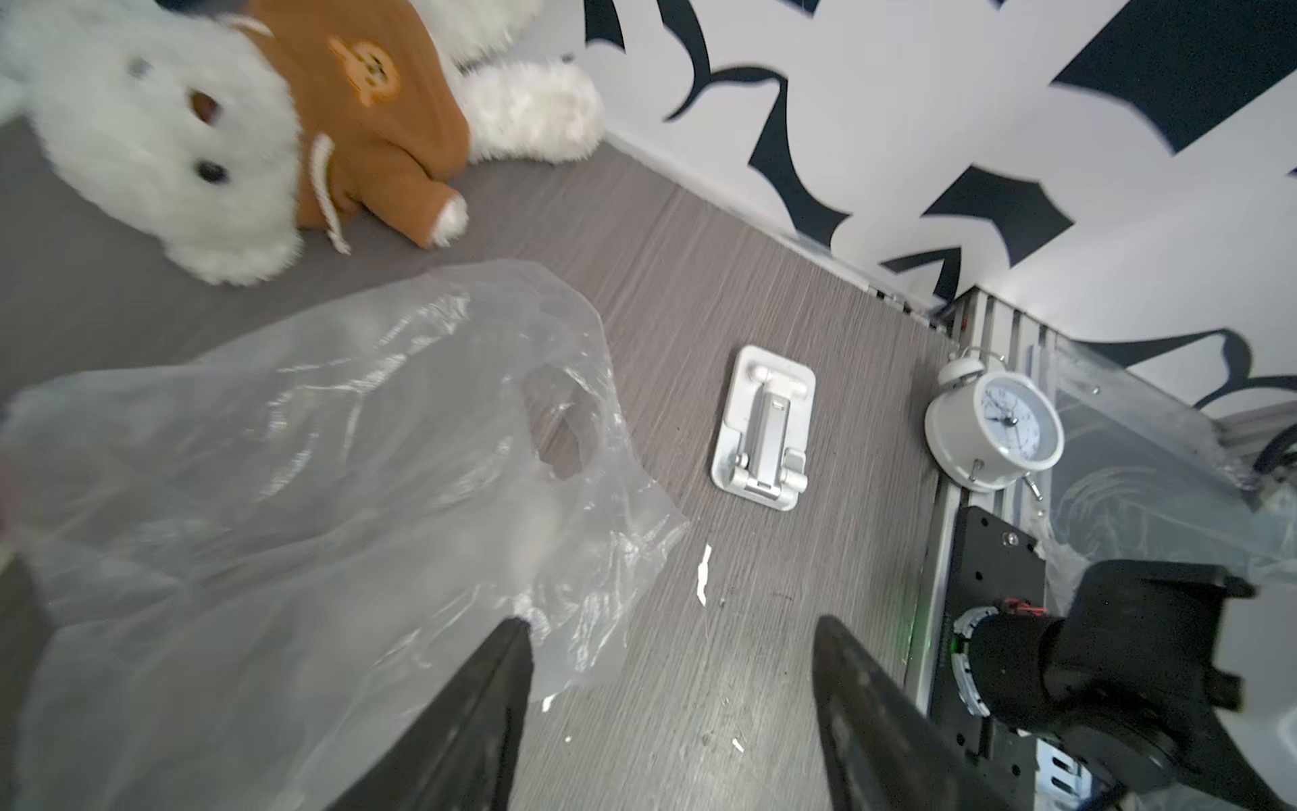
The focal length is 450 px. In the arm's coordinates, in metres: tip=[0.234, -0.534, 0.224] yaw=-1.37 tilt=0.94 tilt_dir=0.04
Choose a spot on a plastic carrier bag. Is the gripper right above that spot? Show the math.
Plastic carrier bag: pixel (294, 511)
Going straight down, the gripper lands at: (588, 634)
Offset right in the image: about -0.175 m
Offset up in the image: about 0.061 m
Image right, in the arm's axes = (cos(yaw), sin(yaw)) = (cos(-1.37), sin(-1.37)) = (0.199, -0.980)
Image up, in the arm's axes = (-sin(yaw), cos(yaw)) = (0.980, 0.199)
Move = offset right * image right + offset up * image up = -0.175 * (0.199, -0.980) + 0.061 * (0.980, 0.199) = (0.025, 0.184) m
Goal = tip + move = (0.234, -0.534) + (0.025, 0.184) = (0.259, -0.350) m
Length of the move = sqrt(0.025^2 + 0.184^2) = 0.186 m
Lined up (within 0.02 m)? 0.186 >= 0.02, so no
